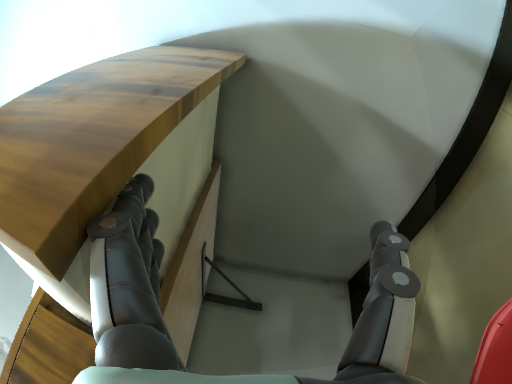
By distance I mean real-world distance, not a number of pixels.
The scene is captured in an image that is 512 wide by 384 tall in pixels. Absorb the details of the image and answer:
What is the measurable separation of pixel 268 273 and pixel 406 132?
648mm

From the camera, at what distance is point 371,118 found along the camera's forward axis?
417mm

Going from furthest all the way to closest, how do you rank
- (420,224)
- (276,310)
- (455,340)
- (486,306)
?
(276,310) → (420,224) → (455,340) → (486,306)

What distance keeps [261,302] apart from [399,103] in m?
0.705

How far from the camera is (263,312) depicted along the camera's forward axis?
686 millimetres

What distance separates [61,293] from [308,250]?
0.680m

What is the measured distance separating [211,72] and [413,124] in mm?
441

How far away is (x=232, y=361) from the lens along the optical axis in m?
0.543

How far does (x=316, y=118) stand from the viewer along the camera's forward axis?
0.437 m

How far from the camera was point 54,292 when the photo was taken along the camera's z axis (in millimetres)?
137

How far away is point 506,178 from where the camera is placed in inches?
11.61

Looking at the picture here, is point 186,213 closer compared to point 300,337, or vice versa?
point 186,213

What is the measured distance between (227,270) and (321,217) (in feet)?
1.293

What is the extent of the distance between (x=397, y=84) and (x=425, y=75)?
0.237 ft

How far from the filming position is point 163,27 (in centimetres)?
33.8

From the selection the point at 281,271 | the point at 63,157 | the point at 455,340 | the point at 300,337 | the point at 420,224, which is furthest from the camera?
the point at 281,271

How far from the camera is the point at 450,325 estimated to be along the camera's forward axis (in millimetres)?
358

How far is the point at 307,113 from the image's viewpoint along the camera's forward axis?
0.433m

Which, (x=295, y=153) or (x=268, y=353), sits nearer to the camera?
(x=295, y=153)

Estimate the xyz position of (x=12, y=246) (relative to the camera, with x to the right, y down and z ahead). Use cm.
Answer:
(-8.8, 2.0, 4.7)

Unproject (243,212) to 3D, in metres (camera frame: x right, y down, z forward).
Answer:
(-0.035, 0.057, 0.630)

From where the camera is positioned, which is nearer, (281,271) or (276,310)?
(276,310)

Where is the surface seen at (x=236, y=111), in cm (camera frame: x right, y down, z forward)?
(-4.0, -16.5, 44.7)
